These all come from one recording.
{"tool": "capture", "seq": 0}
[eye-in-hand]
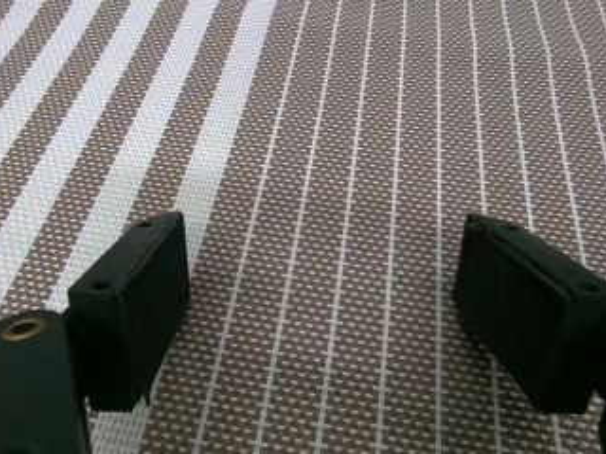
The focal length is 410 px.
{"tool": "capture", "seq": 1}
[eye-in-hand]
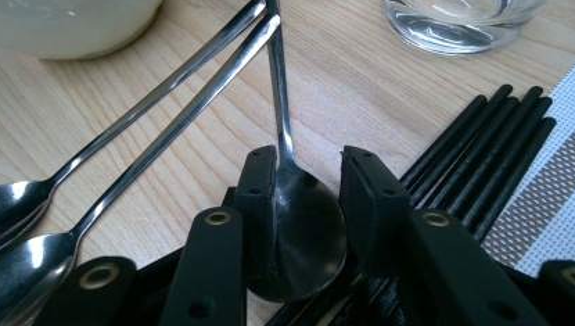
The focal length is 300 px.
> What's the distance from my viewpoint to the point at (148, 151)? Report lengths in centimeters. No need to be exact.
13 centimeters
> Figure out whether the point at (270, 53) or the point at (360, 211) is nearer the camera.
the point at (360, 211)
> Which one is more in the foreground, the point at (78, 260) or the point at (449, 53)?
the point at (78, 260)
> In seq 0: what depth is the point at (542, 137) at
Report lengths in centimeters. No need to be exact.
13 centimeters
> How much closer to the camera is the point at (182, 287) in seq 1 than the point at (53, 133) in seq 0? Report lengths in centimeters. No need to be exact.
8 centimeters
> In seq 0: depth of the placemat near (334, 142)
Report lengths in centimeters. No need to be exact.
13 centimeters
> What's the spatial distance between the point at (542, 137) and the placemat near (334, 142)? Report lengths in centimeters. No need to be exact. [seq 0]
7 centimeters
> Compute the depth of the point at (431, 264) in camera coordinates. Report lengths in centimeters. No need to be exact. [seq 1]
6 centimeters
